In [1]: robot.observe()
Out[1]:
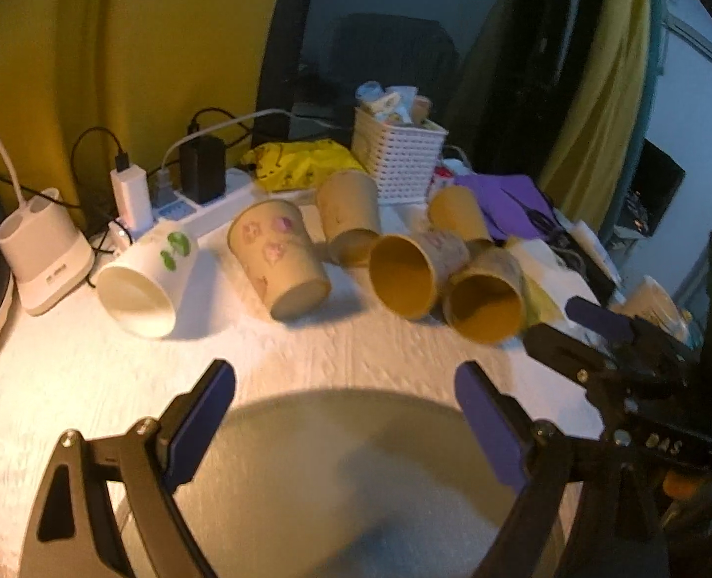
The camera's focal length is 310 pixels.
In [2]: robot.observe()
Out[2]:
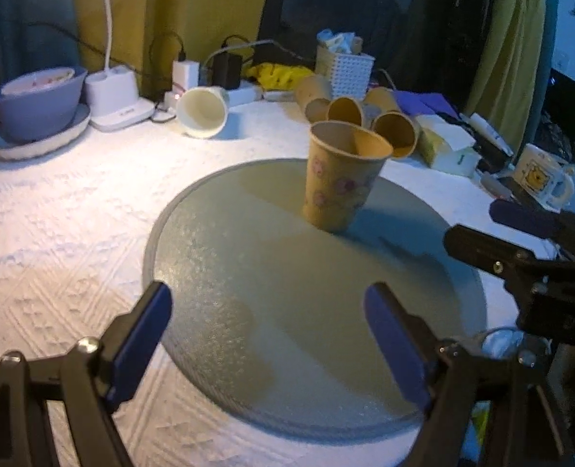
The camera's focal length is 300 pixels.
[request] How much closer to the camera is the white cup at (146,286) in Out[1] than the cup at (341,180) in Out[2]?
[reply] 5.4 cm
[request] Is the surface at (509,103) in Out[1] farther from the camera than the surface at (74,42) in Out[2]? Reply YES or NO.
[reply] YES
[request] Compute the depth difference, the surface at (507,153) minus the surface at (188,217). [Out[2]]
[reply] 21.4 cm
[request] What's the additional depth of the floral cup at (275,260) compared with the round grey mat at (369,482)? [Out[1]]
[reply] 5.0 cm
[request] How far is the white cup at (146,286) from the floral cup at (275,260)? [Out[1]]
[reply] 9.6 cm
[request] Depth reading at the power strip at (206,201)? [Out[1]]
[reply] 29.0 cm
